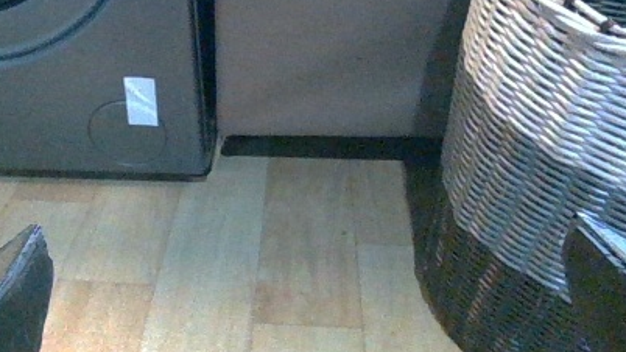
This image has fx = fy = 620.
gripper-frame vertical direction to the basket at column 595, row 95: down
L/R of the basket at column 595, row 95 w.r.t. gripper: right
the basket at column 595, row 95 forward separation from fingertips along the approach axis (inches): 12.7
